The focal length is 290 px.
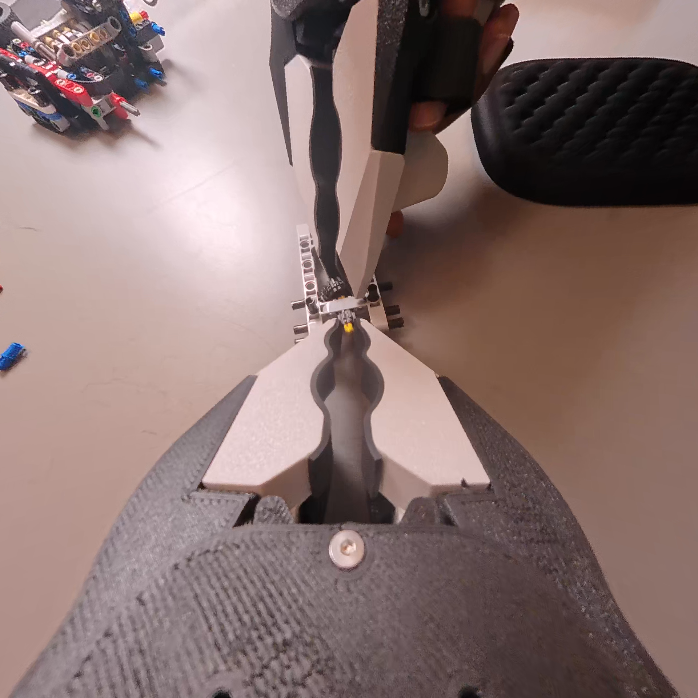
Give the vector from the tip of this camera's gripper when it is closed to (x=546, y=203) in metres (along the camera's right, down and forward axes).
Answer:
(0.135, -0.085, 0.047)

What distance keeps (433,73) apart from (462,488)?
0.433ft

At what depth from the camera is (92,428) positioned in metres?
0.151

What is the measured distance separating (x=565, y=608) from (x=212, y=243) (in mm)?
217

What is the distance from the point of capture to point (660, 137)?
0.632 feet

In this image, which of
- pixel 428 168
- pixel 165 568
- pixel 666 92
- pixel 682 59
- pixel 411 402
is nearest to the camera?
pixel 165 568

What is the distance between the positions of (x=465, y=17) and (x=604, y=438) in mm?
191

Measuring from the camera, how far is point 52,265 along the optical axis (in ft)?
0.597

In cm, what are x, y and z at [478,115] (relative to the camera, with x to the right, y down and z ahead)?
(9.6, -17.2, 21.6)

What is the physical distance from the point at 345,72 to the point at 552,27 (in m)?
0.312

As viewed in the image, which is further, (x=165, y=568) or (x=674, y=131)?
(x=674, y=131)

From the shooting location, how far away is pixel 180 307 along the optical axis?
174 millimetres

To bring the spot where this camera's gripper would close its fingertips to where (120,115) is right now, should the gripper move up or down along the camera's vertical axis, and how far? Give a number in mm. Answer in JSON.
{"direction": "up", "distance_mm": 160}

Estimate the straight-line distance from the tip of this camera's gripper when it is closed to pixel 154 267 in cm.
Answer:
13.1

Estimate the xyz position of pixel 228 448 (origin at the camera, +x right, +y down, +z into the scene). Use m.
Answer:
(-0.029, 0.024, 0.072)

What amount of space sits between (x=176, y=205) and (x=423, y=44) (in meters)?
0.177

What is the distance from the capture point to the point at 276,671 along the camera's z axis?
38mm

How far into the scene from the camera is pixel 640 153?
7.44 inches

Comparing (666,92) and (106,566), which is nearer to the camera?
(106,566)

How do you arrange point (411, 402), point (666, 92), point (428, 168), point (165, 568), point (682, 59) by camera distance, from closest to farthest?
point (165, 568)
point (411, 402)
point (428, 168)
point (666, 92)
point (682, 59)

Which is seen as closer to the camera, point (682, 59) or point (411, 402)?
point (411, 402)

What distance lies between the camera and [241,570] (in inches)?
1.87

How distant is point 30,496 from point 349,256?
191 mm

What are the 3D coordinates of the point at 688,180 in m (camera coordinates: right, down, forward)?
(0.221, -0.110, 0.191)

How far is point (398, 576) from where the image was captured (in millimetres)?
47

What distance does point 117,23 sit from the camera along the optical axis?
0.677 ft

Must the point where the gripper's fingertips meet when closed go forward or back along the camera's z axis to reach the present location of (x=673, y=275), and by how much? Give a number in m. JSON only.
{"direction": "forward", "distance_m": 0.031}
